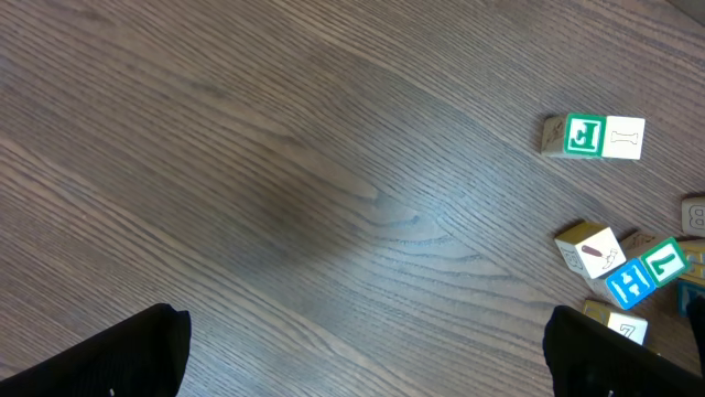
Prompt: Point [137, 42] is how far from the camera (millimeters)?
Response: Its depth is about 284 millimeters.

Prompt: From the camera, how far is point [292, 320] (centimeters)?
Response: Its depth is about 30.0 centimeters.

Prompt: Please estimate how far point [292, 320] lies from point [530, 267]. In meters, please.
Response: About 0.206 meters apart.

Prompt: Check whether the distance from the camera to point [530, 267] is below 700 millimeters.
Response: Yes

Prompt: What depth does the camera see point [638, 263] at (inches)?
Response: The camera is 10.6 inches from point [638, 263].

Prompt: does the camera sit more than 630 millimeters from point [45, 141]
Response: No

